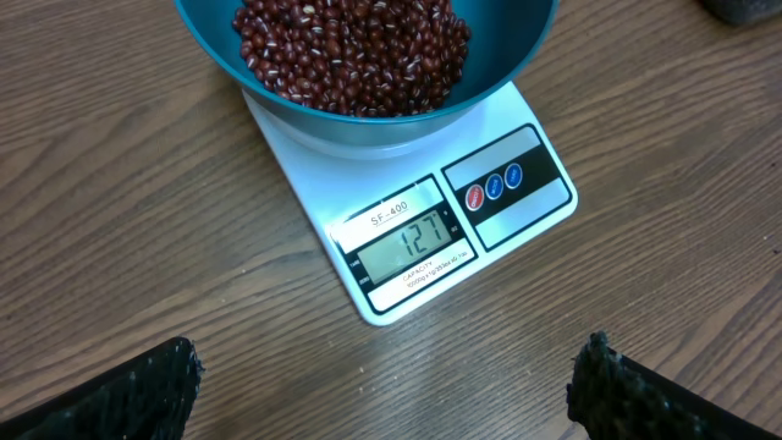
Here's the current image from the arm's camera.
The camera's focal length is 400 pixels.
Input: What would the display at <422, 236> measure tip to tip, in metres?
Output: 0.051 m
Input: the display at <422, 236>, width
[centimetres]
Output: 2.0 cm
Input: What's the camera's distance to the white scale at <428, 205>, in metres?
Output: 0.228 m
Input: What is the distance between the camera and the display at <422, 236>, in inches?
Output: 8.9 in
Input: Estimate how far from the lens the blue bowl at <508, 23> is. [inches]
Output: 8.0 in
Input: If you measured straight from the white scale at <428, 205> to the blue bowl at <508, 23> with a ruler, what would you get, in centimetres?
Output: 10.4 cm
